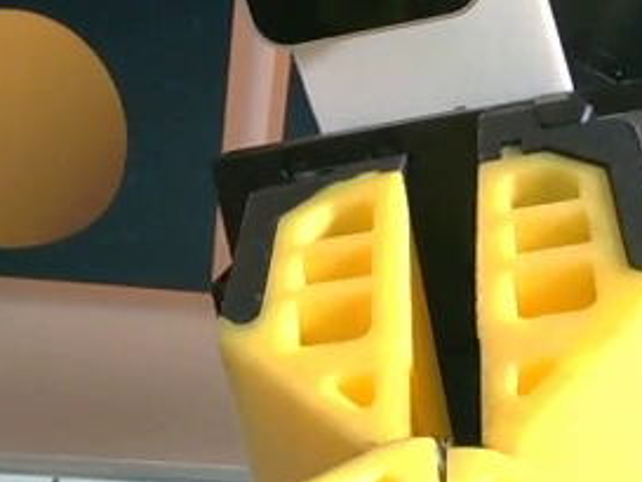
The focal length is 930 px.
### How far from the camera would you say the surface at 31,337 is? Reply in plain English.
Measured from the camera, the surface at 31,337 is 74.8 centimetres away.

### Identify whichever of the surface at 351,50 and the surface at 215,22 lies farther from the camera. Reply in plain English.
Of the surface at 351,50 and the surface at 215,22, the more distant from the viewpoint is the surface at 215,22.

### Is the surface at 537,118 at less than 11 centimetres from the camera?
No.

